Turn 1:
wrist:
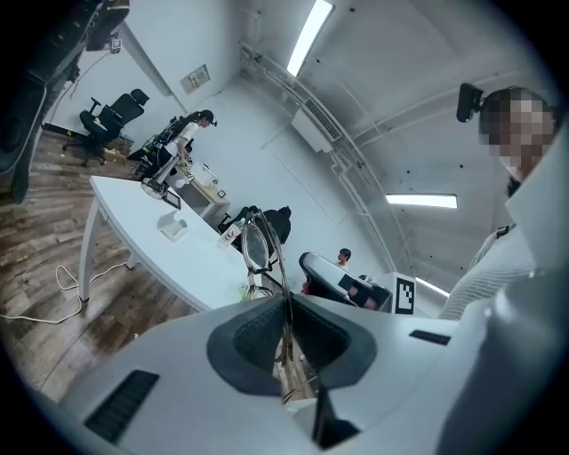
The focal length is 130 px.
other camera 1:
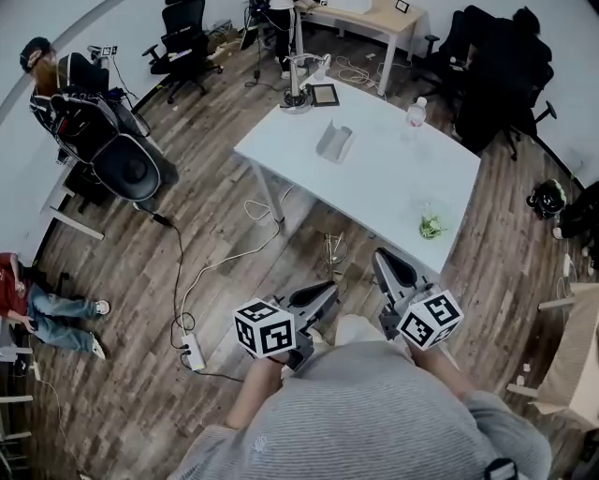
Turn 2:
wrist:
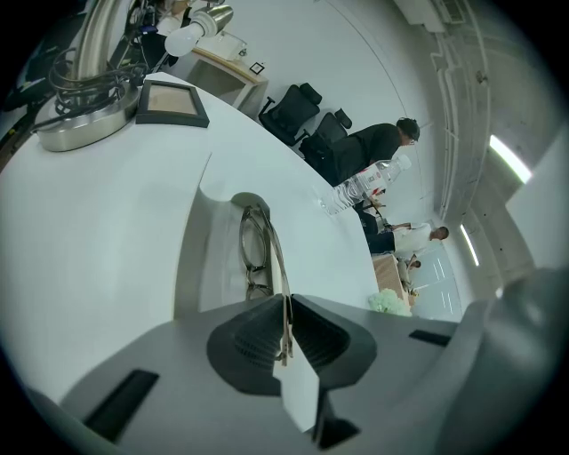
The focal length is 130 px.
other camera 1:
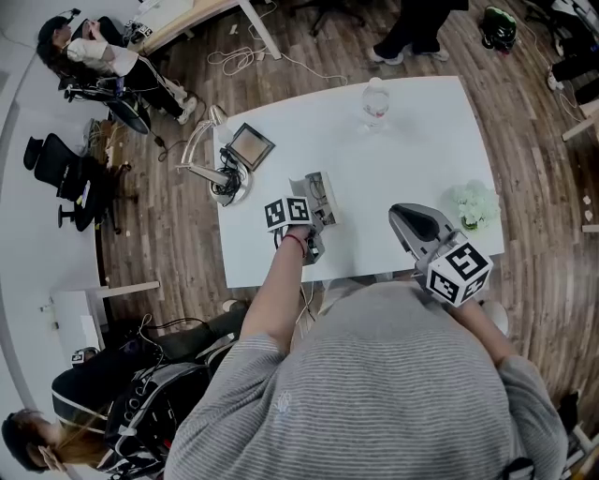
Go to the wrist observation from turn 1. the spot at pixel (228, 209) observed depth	2.64 m
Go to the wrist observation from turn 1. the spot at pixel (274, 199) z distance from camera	2.83 m
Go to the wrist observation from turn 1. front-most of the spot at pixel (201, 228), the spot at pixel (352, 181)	The spot at pixel (201, 228)
